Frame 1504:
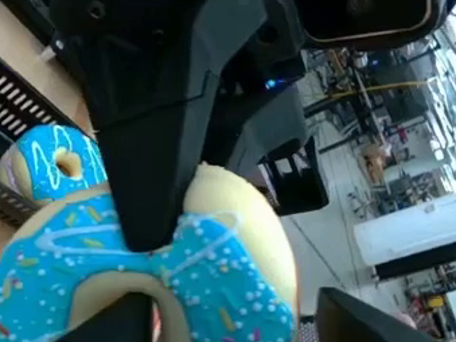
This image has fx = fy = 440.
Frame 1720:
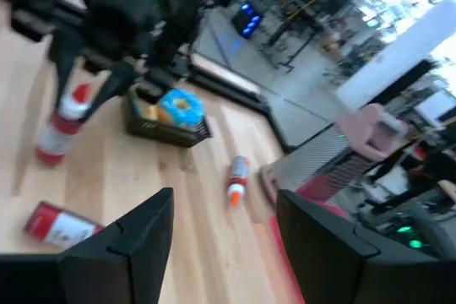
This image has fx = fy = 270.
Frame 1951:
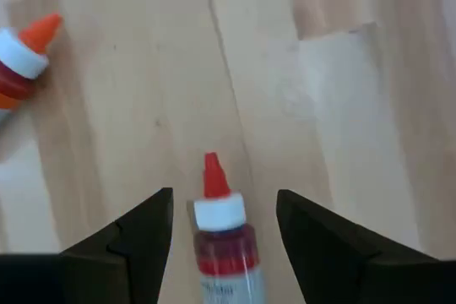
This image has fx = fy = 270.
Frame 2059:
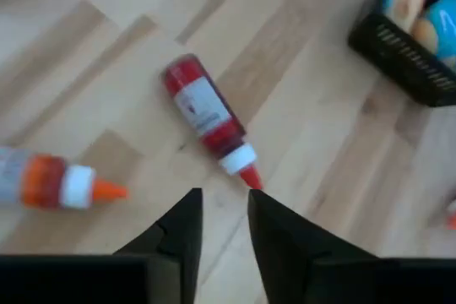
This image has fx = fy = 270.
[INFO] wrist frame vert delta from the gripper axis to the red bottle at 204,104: up by 0.7 in
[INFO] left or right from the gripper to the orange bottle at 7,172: left
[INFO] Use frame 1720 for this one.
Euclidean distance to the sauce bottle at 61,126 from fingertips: 9.9 in
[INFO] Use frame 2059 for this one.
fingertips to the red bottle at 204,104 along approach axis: 4.3 in
